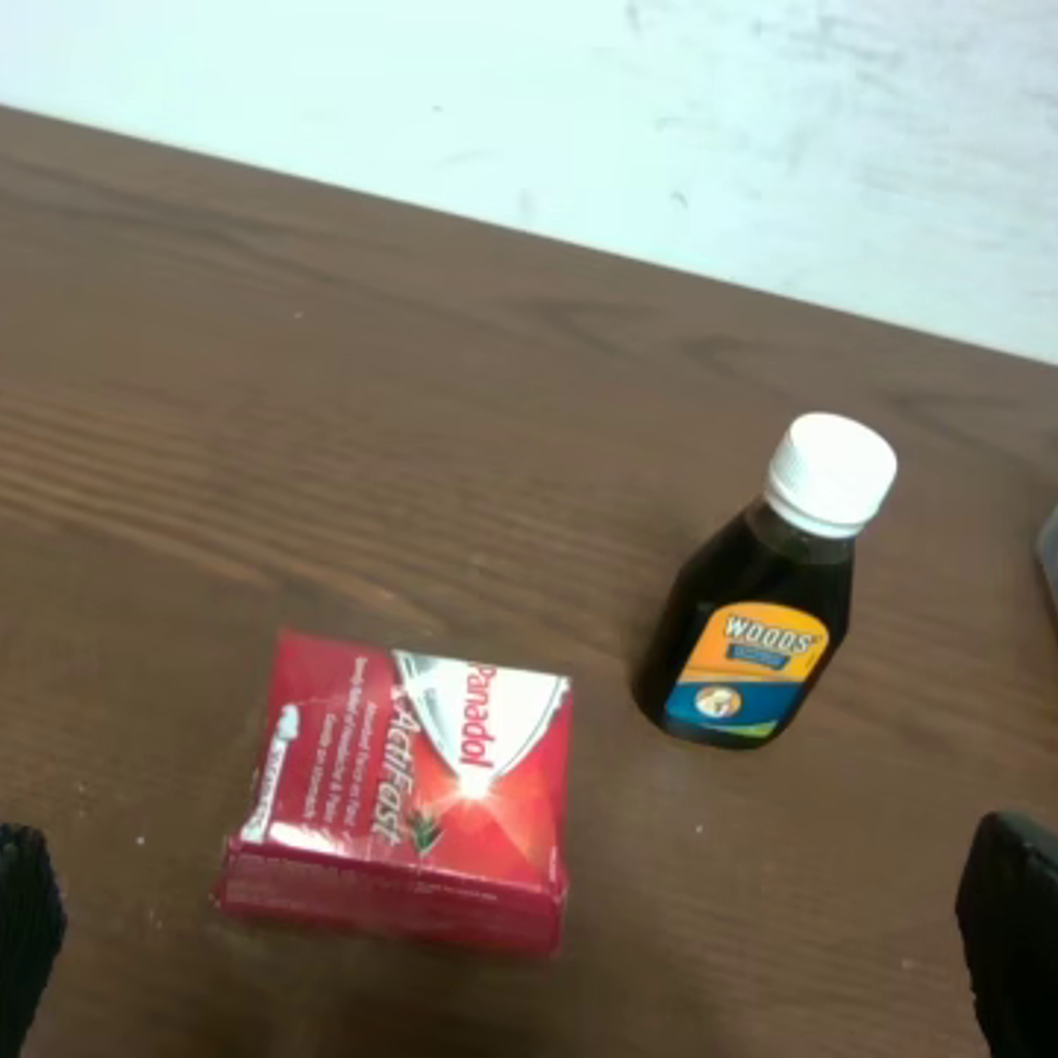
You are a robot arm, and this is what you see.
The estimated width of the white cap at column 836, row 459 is 0.029 m.
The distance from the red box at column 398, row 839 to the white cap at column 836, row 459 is 0.148 m.
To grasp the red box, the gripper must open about 0.076 m.
